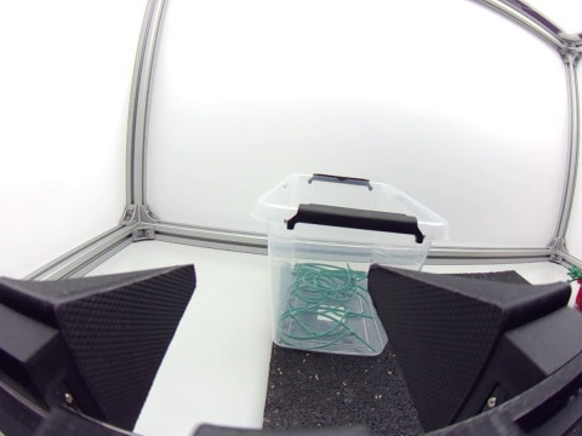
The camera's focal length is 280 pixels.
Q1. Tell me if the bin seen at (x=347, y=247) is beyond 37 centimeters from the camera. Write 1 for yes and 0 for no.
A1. 0

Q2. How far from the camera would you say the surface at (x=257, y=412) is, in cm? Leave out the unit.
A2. 21.9

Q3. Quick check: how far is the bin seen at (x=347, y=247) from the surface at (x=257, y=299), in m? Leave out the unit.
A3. 0.233

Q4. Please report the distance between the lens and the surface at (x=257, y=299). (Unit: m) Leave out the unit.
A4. 0.428

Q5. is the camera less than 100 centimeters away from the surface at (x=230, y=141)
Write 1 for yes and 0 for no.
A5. 1

